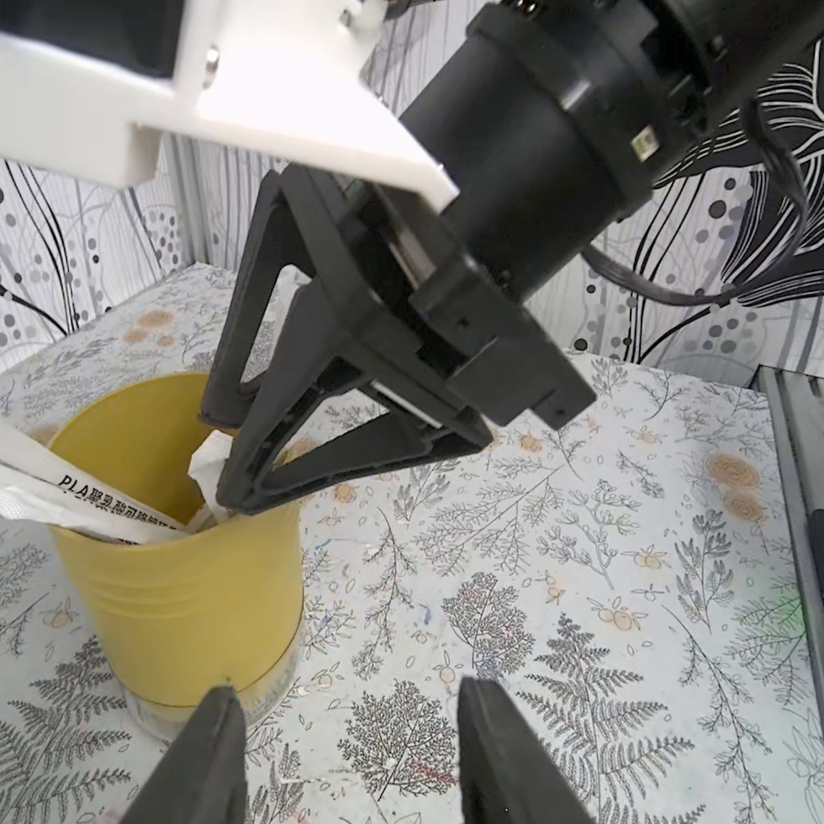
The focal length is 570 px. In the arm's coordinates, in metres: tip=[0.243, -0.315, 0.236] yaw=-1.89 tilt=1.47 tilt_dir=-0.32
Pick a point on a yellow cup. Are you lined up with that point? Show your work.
Yellow cup: at (192, 603)
Going straight down, the gripper lands: below the image
Gap right in the image ≈ -0.061 m
Gap up in the image ≈ 0.100 m
Image right, in the arm's axes = (cos(yaw), sin(yaw)) = (cos(-1.89), sin(-1.89)) = (-0.314, -0.949)
Image up, in the arm's axes = (-sin(yaw), cos(yaw)) = (0.949, -0.314)
Move = gap right · image right + gap up · image up = -0.061 · (-0.314, -0.949) + 0.100 · (0.949, -0.314) = (0.114, 0.026) m
Goal = tip + move = (0.243, -0.315) + (0.114, 0.026) = (0.357, -0.289) m
Length of the move = √(0.114² + 0.026²) = 0.117 m
Lined up (within 0.02 m)? 0.117 ≥ 0.02, so no
